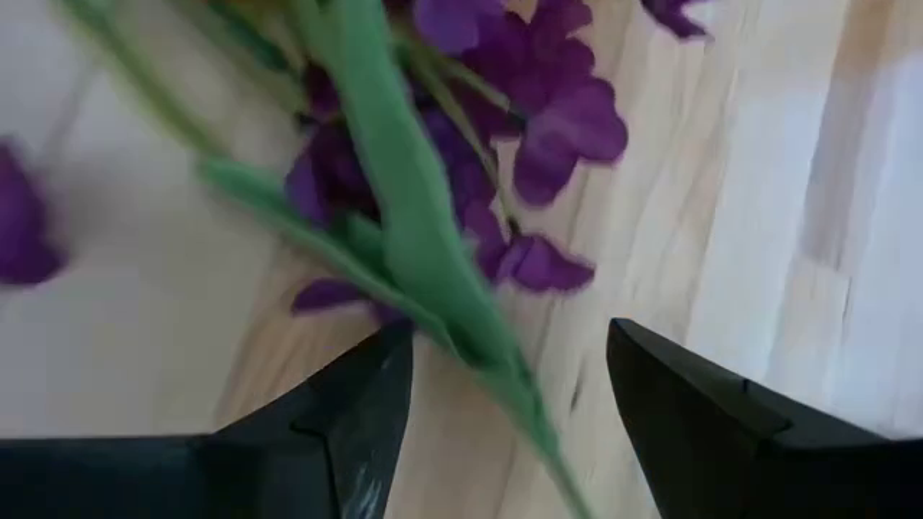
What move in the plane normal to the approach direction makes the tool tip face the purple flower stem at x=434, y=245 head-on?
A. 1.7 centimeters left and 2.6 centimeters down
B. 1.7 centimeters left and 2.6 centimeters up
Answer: B
